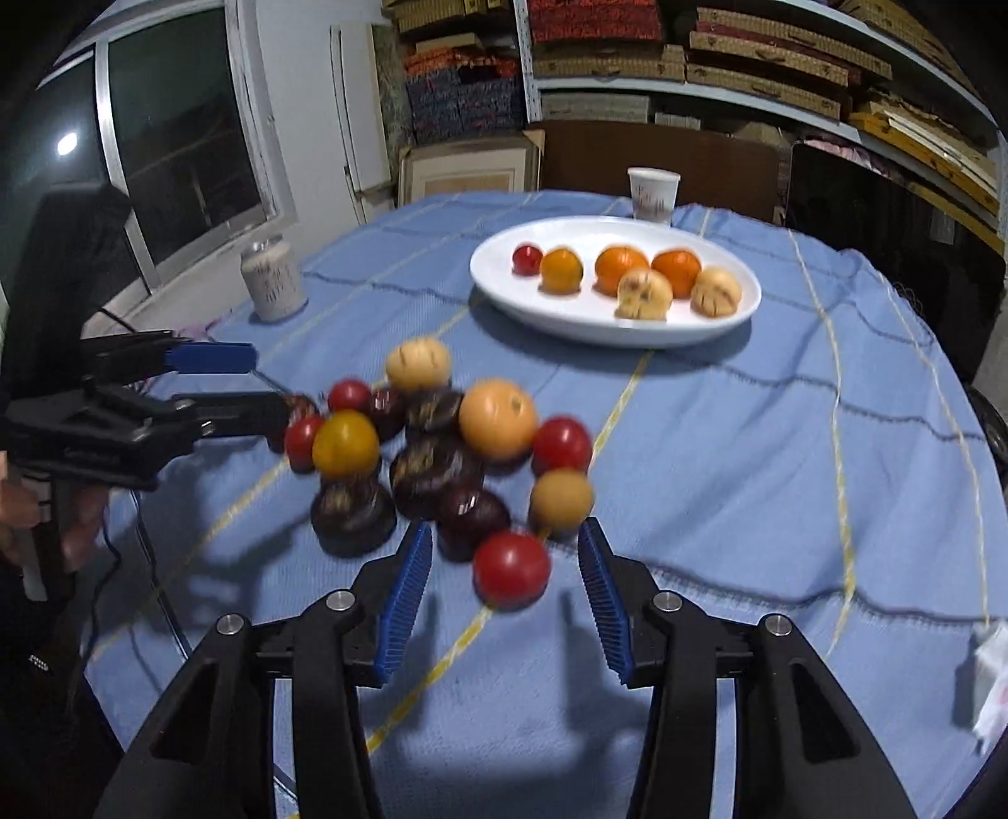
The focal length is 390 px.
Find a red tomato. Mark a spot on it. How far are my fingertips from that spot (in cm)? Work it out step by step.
Where the fingertips would meet: at (510, 536), depth ≈ 12.9 cm
Red tomato: at (509, 564), depth ≈ 14.0 cm
Ahead = object depth - fingertip depth = 14.0 - 12.9 = 1.1 cm
Right of the fingertips ≈ 0.0 cm
Down from the fingertips ≈ 1.4 cm
Straight-line distance = sqrt(ahead^2 + right^2 + down^2) = sqrt(1.1^2 + 0.0^2 + 1.4^2) = 1.8 cm
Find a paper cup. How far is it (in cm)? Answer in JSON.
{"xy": [652, 189], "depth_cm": 40.9}
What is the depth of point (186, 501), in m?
0.20
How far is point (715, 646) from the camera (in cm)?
6.3
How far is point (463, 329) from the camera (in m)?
0.30
